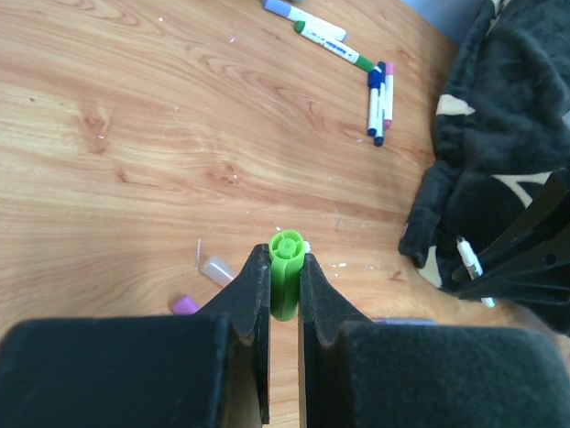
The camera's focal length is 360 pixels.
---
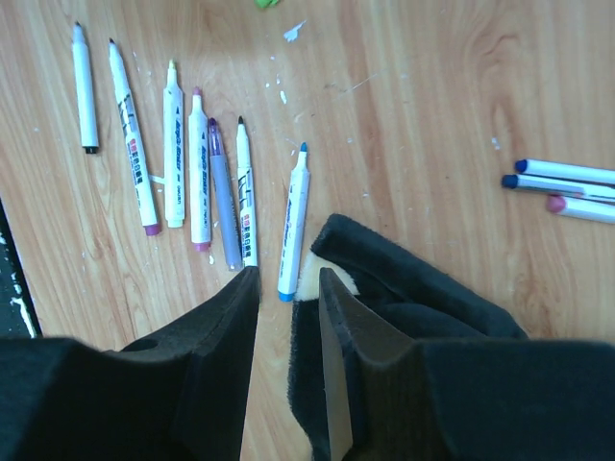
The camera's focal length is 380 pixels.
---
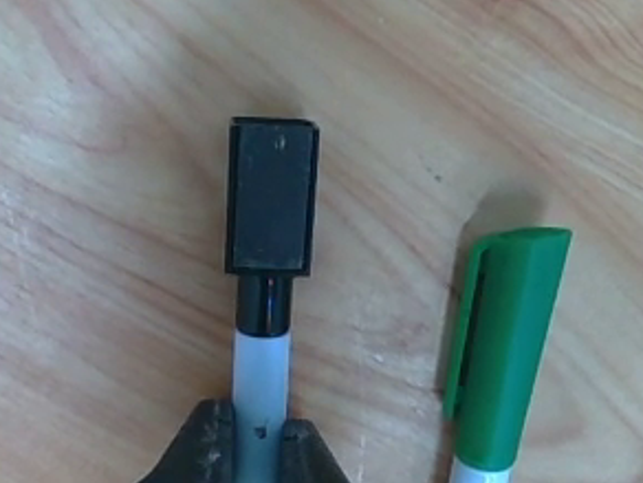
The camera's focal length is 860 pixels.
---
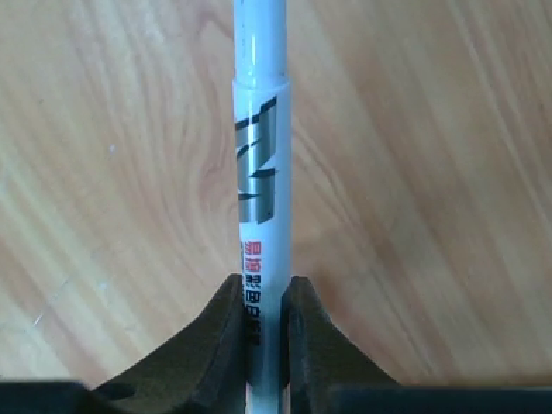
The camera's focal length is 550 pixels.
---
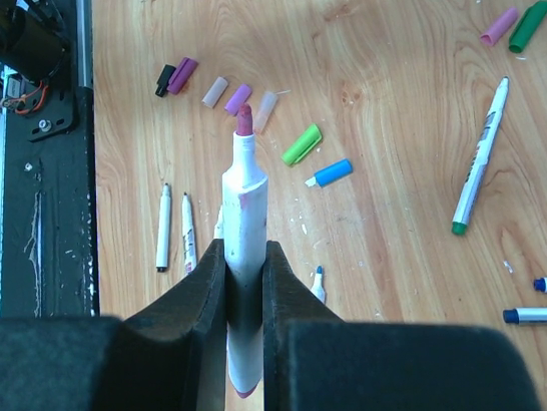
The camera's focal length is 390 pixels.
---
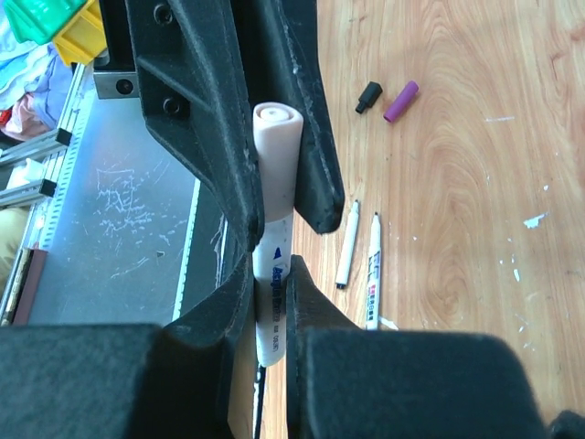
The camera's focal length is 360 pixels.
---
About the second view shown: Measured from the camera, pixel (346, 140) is 10.3 inches away.
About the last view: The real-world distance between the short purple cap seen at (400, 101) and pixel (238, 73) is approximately 11.5 inches.
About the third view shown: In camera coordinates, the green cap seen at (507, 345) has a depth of 5.5 inches.
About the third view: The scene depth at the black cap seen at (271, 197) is 4.9 inches.
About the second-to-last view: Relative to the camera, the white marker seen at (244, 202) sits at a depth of 4.0 inches.
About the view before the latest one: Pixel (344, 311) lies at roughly 12.1 inches from the camera.
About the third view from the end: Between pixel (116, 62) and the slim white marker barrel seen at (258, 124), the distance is 3.0 inches.
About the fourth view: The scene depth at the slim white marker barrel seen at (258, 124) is 3.9 inches.
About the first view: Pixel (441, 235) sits 15.6 inches from the camera.
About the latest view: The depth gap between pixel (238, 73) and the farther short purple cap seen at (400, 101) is 10.0 inches.
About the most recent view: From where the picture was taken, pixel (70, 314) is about 20.4 inches away.
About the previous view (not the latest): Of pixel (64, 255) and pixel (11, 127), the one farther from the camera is pixel (11, 127).
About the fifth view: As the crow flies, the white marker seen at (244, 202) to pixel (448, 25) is 12.5 inches.
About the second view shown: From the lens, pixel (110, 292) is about 10.8 inches away.
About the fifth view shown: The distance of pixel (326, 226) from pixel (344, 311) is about 2.7 inches.
